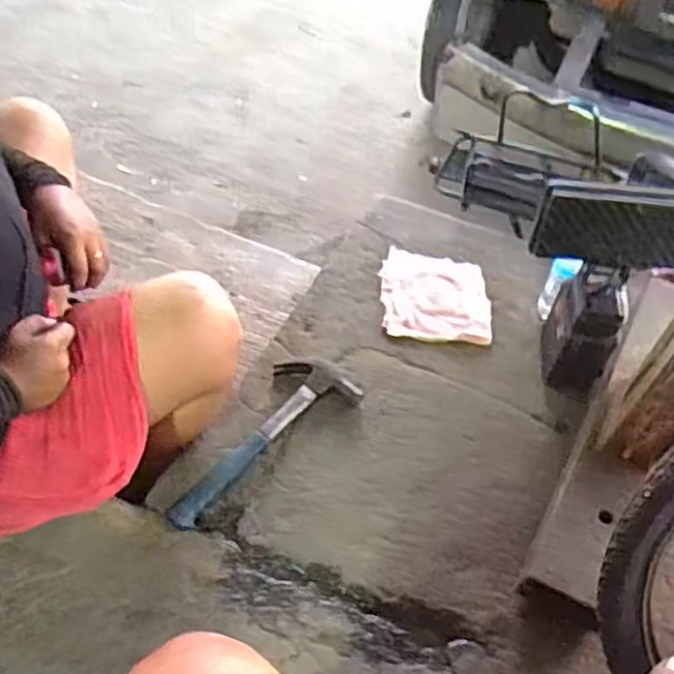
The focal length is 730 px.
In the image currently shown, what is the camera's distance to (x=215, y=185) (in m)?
2.597

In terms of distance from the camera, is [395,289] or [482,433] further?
[395,289]

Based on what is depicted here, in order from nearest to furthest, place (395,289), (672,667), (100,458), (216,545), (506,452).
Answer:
(672,667)
(100,458)
(216,545)
(506,452)
(395,289)

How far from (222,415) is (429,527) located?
343mm

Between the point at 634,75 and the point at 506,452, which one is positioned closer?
the point at 506,452

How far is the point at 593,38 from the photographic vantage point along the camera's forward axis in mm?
2361

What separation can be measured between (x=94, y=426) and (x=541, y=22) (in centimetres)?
210.7

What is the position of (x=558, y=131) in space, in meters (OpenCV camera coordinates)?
(0.613, -0.551, 2.172)

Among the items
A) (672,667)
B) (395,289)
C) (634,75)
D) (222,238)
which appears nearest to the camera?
(672,667)

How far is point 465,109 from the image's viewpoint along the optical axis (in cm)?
222.8

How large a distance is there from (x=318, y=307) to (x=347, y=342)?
0.087 metres

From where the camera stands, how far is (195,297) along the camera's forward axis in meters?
0.876

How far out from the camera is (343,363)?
3.694 feet

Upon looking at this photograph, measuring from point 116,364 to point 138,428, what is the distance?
0.088m

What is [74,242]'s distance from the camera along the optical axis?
91.4 centimetres

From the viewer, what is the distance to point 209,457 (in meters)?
1.060

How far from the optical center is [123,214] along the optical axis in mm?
2234

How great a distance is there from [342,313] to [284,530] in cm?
38.6

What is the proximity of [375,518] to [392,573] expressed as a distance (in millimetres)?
88

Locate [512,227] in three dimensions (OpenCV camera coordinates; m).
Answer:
(0.325, -0.193, 1.418)

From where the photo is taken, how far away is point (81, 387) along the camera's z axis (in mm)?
847

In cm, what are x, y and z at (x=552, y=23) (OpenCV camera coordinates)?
(65.5, -93.0, 244.0)

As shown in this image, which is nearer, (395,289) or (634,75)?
(395,289)
